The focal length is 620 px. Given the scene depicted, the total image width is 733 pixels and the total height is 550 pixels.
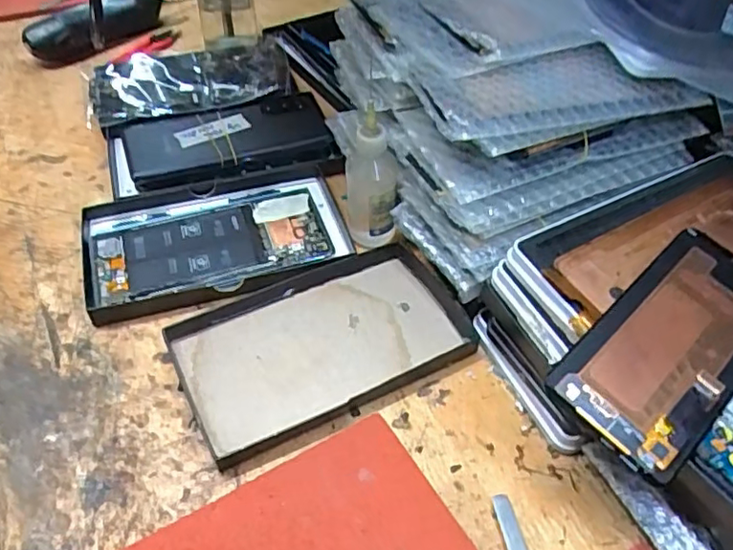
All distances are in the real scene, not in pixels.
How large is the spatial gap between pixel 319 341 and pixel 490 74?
7.46 inches

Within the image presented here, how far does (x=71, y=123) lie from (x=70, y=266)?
0.168 m

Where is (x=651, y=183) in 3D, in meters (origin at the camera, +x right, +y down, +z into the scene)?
(0.171, -0.055, 0.370)

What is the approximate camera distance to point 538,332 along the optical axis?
0.333m

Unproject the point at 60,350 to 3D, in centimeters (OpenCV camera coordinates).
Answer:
(-18.9, 4.7, 38.1)

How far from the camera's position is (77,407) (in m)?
0.356

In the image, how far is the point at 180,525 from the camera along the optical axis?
31.1 centimetres

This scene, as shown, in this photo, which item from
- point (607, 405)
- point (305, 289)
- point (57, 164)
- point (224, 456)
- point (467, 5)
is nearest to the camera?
point (607, 405)

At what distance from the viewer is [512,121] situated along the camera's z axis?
0.330m

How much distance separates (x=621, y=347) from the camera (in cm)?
29.2

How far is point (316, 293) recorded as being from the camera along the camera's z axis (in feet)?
1.371

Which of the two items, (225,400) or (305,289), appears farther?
(305,289)

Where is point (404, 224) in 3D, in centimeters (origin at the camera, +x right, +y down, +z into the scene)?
(2.4, -3.2, 38.8)

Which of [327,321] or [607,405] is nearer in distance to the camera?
[607,405]

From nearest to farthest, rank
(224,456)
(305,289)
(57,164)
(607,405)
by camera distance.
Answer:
(607,405) < (224,456) < (305,289) < (57,164)

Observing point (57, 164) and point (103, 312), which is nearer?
point (103, 312)

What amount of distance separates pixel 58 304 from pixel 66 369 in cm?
5.2

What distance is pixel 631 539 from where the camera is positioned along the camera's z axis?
314 millimetres

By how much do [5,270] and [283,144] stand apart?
0.708ft

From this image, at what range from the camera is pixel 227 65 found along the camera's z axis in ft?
1.924

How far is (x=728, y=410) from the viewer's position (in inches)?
11.09

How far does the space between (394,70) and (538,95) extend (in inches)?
3.53

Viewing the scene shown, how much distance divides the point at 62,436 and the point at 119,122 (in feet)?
0.874
